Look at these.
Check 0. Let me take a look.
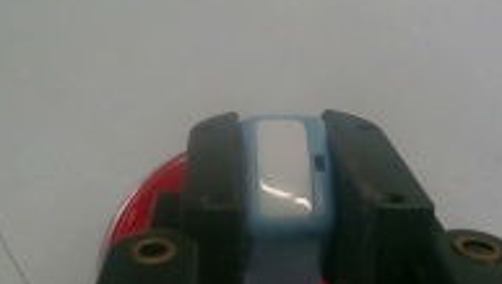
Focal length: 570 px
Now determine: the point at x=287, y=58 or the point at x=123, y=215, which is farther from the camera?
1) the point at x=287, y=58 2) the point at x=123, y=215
1
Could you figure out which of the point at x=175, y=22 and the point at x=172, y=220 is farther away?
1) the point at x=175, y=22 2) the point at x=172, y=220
1
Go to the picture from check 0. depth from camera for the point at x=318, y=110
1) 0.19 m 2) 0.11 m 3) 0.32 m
1
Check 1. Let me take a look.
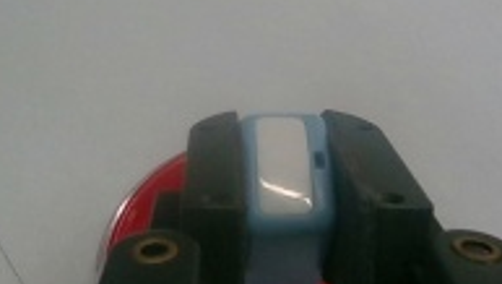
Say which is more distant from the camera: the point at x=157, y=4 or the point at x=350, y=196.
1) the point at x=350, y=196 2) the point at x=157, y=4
2
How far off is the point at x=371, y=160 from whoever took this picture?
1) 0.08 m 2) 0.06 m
1
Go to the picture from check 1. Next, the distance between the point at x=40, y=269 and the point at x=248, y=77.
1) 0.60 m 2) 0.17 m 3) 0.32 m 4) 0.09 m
4
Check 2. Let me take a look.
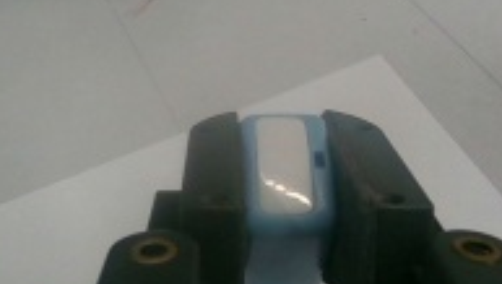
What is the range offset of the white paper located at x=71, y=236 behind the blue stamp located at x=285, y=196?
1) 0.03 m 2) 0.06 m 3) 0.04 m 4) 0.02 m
2
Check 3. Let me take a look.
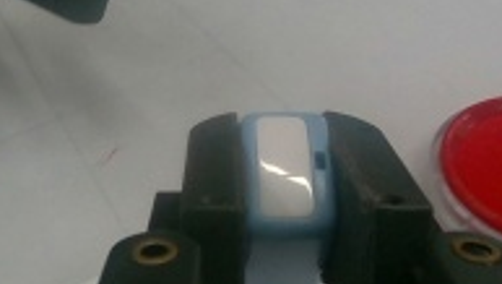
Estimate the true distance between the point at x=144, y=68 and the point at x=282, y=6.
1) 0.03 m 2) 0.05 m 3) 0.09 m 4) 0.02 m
3
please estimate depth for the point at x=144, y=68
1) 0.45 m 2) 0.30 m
2
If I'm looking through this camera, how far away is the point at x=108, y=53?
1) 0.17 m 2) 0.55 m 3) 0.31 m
3
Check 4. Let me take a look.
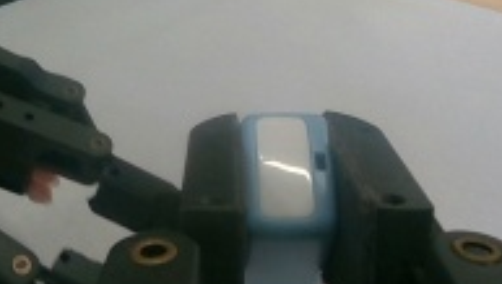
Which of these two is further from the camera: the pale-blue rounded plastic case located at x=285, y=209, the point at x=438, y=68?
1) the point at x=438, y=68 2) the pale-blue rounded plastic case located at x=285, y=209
1
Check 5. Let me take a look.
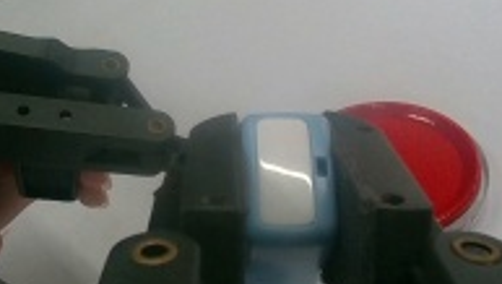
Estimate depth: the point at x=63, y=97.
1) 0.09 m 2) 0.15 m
2
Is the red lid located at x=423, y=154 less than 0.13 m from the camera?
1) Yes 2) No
2
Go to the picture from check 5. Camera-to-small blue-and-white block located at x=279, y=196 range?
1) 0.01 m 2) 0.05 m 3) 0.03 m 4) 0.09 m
4
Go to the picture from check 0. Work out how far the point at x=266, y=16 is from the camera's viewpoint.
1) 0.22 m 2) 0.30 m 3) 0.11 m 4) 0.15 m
1
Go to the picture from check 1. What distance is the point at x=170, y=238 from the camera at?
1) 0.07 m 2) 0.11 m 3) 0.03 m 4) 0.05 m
1
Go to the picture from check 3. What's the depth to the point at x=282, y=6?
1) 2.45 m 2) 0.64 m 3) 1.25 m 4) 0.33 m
4
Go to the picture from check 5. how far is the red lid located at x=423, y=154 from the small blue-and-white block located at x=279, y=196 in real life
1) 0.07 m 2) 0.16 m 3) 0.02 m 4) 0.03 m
2
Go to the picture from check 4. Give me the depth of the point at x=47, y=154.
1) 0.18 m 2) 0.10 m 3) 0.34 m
1
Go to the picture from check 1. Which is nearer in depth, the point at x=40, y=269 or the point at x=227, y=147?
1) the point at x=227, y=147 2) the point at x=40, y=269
1
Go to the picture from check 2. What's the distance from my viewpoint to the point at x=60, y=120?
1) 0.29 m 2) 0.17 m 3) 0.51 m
2
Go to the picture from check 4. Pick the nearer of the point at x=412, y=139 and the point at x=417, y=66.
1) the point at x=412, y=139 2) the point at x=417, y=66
1
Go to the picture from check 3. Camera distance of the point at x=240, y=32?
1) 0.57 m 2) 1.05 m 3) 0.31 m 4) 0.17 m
3
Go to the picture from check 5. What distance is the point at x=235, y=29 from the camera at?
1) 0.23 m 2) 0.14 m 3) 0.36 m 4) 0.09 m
3
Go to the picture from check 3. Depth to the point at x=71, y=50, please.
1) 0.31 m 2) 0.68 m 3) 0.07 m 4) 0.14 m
1
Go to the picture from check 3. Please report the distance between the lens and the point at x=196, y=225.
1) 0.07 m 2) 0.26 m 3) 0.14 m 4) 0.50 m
1
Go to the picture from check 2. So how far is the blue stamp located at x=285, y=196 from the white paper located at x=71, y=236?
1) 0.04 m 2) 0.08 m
2
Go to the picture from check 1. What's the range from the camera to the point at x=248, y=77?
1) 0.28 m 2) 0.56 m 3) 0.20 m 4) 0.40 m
3
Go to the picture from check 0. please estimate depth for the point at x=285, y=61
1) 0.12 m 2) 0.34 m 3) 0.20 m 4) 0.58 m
3
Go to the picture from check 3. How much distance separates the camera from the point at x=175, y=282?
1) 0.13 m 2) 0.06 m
2
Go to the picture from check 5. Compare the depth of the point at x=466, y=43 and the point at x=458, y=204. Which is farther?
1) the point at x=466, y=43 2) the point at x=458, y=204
1
